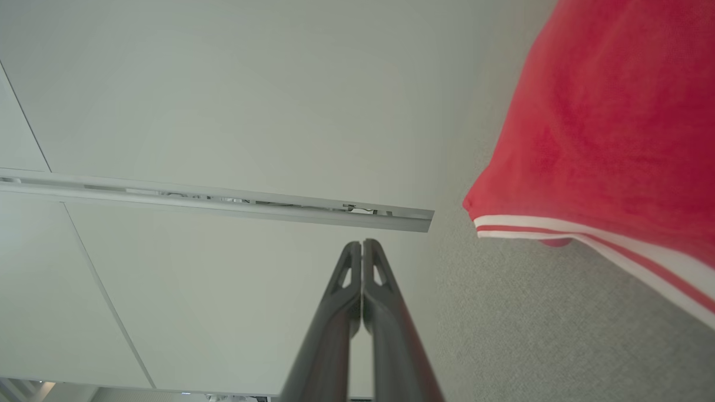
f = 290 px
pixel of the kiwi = kiwi not visible
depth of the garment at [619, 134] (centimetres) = 11.3
